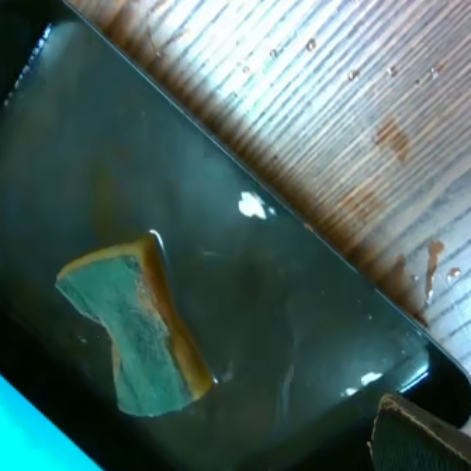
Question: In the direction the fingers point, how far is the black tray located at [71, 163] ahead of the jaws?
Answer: In the pointing direction, the distance still to close between the jaws and the black tray located at [71, 163] is 17.4 centimeters.

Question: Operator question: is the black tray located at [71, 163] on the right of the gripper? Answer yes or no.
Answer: No.

